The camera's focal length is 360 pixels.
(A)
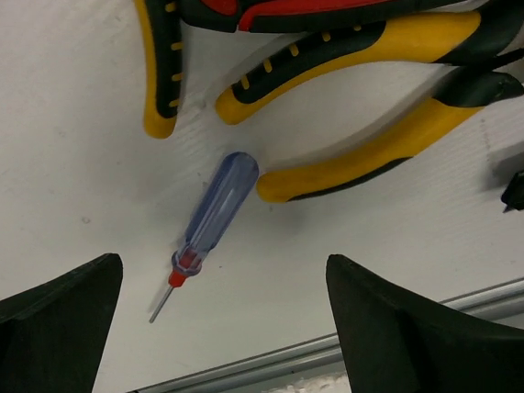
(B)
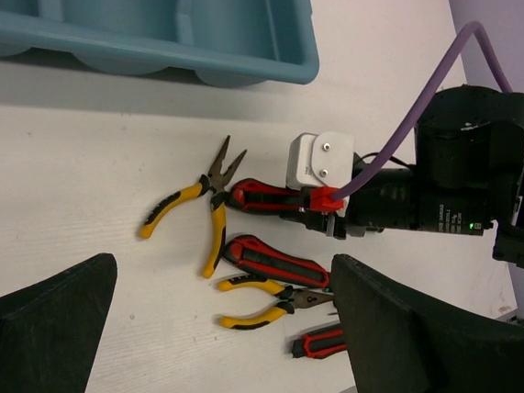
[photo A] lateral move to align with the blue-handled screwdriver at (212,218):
0.2 inches to the left
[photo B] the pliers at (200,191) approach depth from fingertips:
7.1 inches
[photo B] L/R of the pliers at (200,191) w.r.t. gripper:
left
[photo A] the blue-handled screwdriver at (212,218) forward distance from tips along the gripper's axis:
0.7 inches
